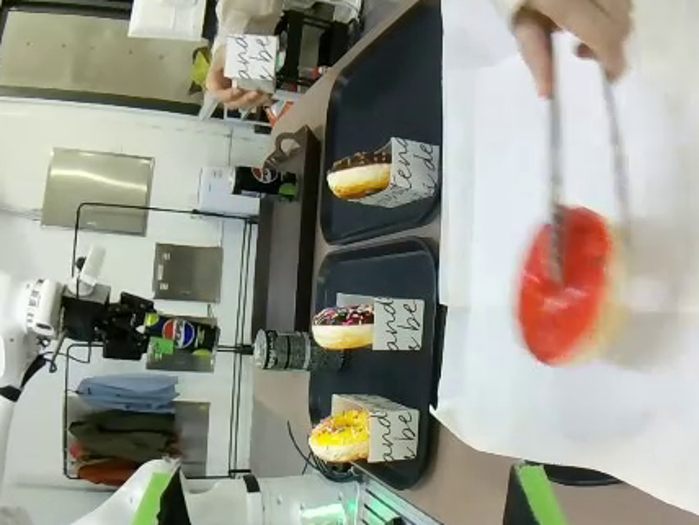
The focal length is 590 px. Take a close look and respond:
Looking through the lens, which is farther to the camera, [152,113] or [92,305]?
[152,113]

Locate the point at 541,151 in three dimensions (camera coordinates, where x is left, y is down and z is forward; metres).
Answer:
(-0.140, -0.083, 0.413)

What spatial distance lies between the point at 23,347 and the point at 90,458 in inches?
161.09

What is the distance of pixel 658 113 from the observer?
321 millimetres

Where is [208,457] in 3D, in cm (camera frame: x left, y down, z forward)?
(118.1, 161.5, 466.0)

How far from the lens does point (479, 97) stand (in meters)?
0.483

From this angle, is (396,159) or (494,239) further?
(396,159)

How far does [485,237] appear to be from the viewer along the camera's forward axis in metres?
0.452

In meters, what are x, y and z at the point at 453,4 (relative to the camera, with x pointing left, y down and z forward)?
(-0.097, -0.242, 0.513)

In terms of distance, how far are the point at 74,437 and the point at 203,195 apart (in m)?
2.240

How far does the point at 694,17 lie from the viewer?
0.290 meters

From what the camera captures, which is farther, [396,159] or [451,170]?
[396,159]

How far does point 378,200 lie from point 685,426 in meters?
0.411

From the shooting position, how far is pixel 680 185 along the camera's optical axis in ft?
0.997

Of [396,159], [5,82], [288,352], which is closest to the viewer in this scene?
[396,159]

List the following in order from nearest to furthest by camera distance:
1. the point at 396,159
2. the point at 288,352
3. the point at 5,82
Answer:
the point at 396,159, the point at 288,352, the point at 5,82

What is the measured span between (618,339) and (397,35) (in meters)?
0.502

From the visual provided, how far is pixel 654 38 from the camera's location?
12.71 inches

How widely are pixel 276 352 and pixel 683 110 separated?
80.0 centimetres

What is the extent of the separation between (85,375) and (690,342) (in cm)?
469.5

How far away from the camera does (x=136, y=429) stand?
4444mm

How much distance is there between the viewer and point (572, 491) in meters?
0.375

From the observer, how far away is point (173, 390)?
457.7 cm
